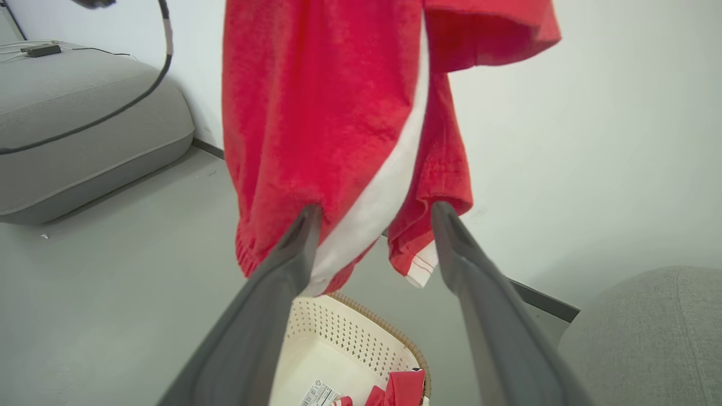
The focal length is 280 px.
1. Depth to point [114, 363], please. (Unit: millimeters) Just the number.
513
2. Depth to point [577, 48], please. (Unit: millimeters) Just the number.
344
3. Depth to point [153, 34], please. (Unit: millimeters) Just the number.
850
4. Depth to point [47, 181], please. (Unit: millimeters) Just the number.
686
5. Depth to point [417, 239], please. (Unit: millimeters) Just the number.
168
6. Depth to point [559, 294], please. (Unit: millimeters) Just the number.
543
